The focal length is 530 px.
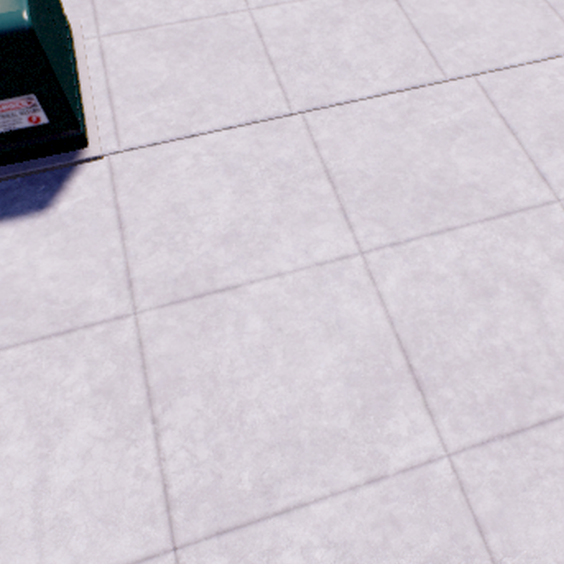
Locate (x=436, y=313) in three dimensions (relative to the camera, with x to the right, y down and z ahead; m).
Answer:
(0.91, 0.18, 3.08)

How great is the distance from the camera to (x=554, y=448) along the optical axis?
8.96 ft

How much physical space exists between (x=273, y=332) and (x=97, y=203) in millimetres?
1480

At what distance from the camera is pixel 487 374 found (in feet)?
9.55

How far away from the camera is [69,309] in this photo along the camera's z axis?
313cm

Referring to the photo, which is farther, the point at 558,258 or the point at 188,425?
the point at 558,258

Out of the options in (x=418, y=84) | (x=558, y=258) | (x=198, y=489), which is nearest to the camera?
(x=198, y=489)

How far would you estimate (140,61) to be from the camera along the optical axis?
406 centimetres

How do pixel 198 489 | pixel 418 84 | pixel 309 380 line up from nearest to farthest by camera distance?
1. pixel 198 489
2. pixel 309 380
3. pixel 418 84

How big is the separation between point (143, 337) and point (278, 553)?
132 cm

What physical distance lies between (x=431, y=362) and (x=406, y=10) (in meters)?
3.09

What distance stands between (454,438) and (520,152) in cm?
209

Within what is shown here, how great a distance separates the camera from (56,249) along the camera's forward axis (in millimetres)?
3313

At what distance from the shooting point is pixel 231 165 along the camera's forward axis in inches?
142

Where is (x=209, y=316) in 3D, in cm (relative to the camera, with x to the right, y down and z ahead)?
(-42, 19, 309)

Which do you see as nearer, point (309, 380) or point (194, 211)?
point (309, 380)

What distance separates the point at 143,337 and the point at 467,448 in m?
1.85

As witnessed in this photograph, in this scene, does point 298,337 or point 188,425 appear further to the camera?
point 298,337

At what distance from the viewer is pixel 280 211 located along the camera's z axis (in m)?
3.42

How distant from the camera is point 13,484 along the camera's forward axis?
8.87ft

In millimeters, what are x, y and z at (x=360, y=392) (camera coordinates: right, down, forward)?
(432, 589, 2878)

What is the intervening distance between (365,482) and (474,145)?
2.40 meters

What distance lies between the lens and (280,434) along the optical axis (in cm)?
279
